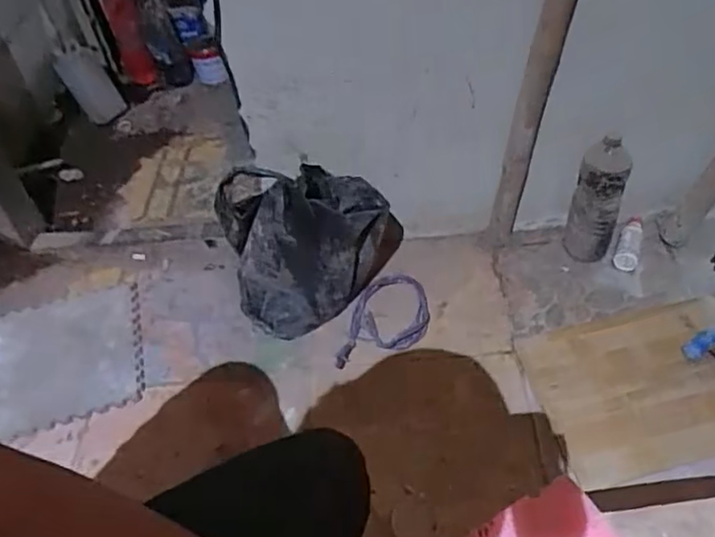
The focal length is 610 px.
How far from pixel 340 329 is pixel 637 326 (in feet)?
1.95

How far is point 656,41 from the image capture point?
3.653ft

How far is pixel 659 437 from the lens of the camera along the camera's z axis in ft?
3.28

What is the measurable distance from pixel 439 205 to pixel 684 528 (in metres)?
0.97

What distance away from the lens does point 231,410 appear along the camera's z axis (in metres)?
1.14

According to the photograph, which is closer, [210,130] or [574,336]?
[574,336]

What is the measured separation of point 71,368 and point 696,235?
4.371ft

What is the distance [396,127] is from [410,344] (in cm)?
42.3

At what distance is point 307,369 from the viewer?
1204 millimetres

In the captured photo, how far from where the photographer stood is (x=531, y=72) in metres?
1.15

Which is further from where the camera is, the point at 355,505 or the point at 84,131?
the point at 84,131

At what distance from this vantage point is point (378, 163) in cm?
127.1

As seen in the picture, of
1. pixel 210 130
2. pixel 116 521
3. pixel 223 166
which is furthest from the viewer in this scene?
pixel 210 130

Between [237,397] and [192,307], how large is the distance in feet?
0.84

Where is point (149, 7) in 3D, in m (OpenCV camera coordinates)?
(-0.562, -0.720, 1.761)

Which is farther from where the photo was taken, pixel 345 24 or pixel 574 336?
pixel 574 336

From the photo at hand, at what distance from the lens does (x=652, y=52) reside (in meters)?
1.11

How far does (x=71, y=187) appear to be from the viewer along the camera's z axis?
1584 millimetres

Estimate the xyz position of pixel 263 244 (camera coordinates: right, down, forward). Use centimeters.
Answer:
(-15.9, -4.3, 109.9)

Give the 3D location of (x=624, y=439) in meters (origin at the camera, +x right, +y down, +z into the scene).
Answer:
(0.464, 0.298, 1.019)

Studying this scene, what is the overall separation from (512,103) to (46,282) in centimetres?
104.2

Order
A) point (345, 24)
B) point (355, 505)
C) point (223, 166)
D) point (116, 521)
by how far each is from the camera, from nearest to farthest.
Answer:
point (116, 521), point (355, 505), point (345, 24), point (223, 166)

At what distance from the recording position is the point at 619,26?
3.566 feet
